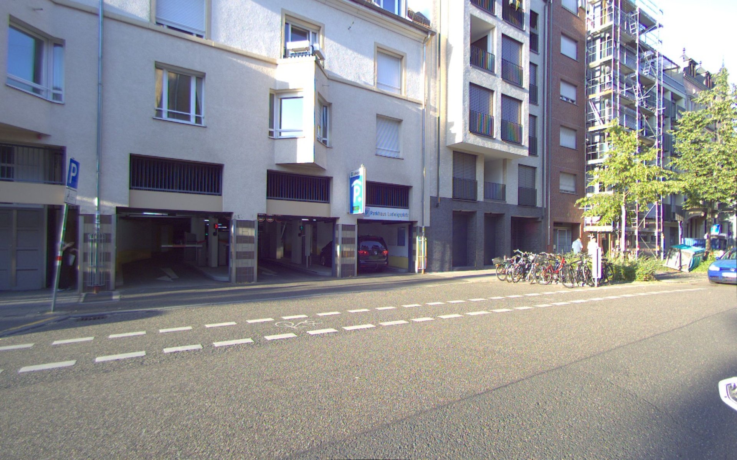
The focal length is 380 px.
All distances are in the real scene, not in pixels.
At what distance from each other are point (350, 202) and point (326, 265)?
3.63 metres

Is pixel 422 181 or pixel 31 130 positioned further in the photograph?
pixel 422 181

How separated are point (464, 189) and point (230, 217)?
1138 cm

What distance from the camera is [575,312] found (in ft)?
25.5

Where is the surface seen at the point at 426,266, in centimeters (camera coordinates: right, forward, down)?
(253, 1726, 150)

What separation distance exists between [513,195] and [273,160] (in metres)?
13.7

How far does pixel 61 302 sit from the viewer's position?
854 centimetres

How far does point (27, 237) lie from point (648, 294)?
56.3ft

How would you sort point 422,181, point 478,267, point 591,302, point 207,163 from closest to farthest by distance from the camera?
point 591,302, point 207,163, point 422,181, point 478,267

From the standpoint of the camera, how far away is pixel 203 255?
20.7m

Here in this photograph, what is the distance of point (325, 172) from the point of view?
47.2 ft

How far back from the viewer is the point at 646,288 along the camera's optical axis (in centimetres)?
1144

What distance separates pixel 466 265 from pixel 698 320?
12.1 m

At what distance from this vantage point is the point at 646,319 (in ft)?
22.6

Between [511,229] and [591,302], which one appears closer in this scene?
[591,302]

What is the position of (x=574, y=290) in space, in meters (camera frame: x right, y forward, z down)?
(5.98, 11.16, 1.64)

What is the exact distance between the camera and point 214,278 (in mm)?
12893

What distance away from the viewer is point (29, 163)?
1062cm

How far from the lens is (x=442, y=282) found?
42.4ft

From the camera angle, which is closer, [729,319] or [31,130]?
[729,319]

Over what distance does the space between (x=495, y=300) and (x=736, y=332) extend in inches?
172

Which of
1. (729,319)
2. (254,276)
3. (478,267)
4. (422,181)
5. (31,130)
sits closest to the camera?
(729,319)

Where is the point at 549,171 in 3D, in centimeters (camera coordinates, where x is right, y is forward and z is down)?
(1077, 2287, -360)
